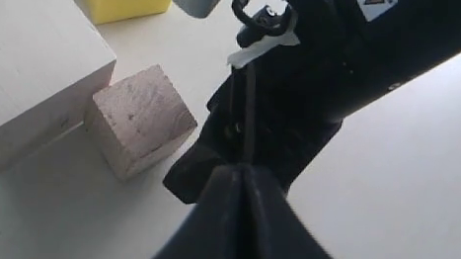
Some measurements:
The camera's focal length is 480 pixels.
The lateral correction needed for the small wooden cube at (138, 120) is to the left.
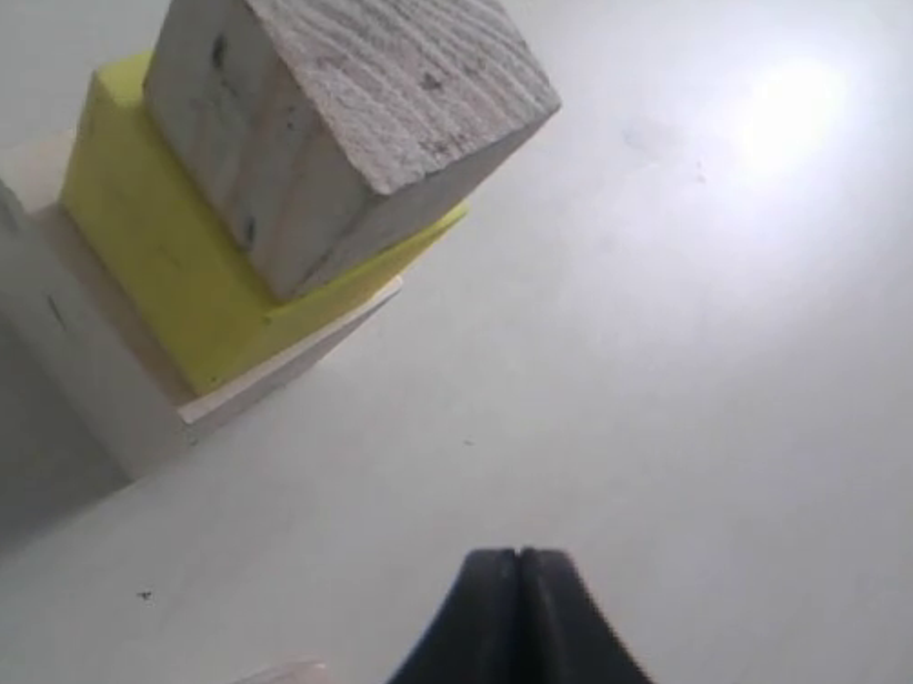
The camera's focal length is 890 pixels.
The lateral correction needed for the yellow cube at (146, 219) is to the left.
